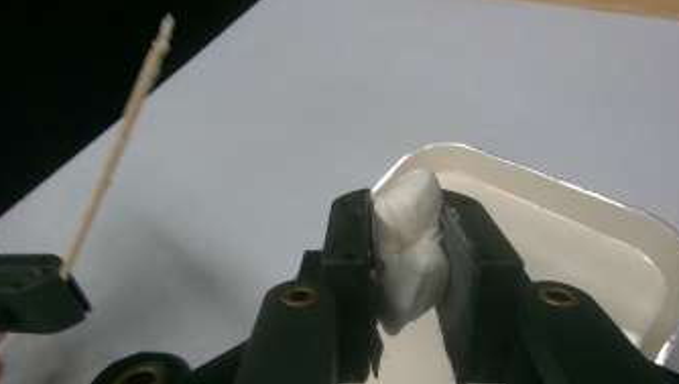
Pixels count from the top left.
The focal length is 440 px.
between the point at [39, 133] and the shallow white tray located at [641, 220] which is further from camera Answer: The point at [39, 133]
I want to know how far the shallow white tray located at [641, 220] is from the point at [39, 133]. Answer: 0.647 m
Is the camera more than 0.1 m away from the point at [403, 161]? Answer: Yes
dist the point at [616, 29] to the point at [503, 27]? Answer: 0.075 m
